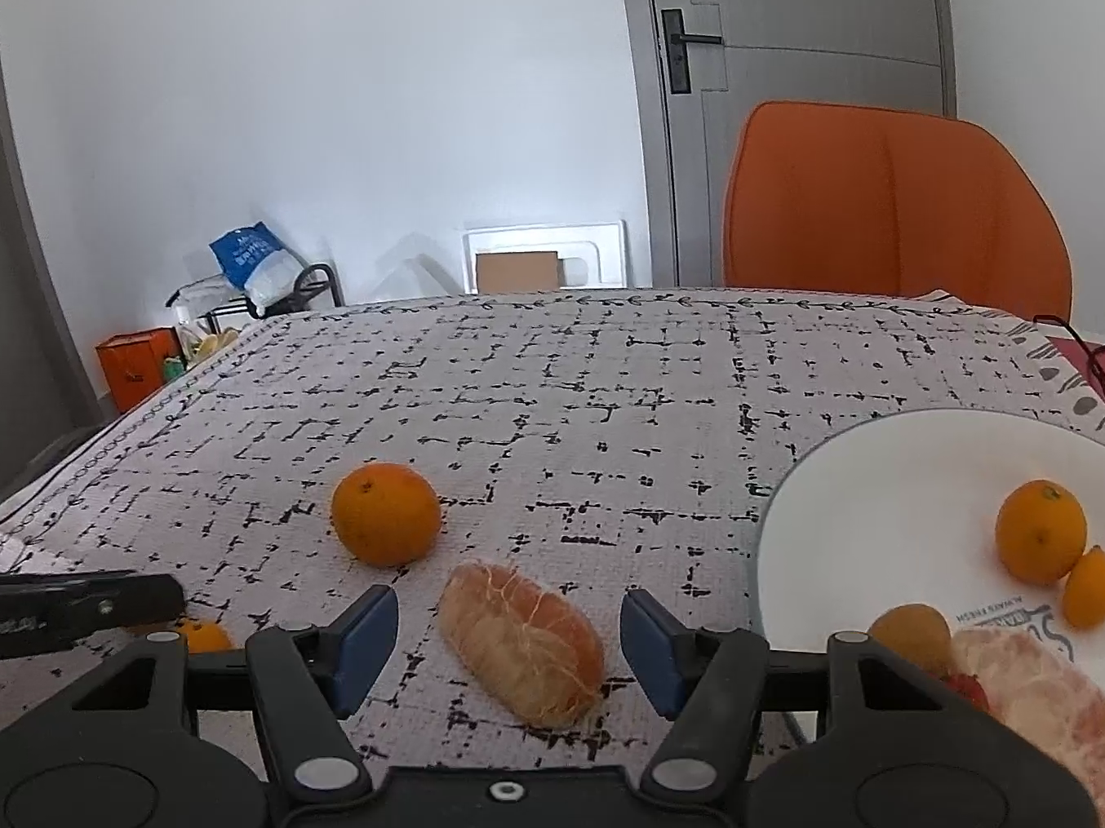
[request] How broad is the large orange located at [386, 515], in inches?
[reply] 1.7 inches
[request] Of the two, the orange chair located at [890, 209] and the large orange located at [386, 515], which is closest to the camera?
[reply] the large orange
[request] Camera-to-white plate located at [898, 478] range, in inches?
[reply] 7.5 inches
